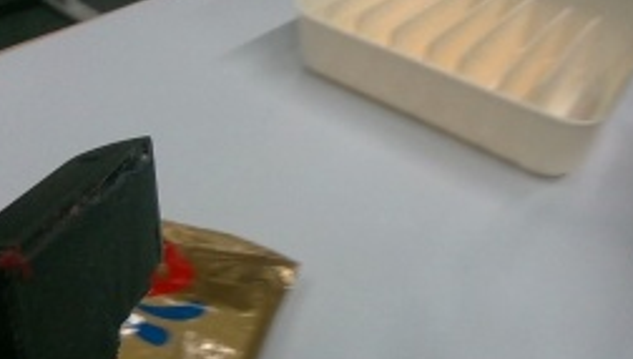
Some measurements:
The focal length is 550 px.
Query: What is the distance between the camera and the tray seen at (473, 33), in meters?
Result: 0.365 m.
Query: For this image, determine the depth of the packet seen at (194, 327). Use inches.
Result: 8.9 in.
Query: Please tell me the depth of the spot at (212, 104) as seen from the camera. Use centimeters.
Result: 37.9 cm.
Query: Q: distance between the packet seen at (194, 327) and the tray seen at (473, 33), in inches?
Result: 10.4 in.
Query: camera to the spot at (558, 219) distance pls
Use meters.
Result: 0.310 m.
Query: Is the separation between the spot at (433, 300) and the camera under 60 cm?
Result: Yes.
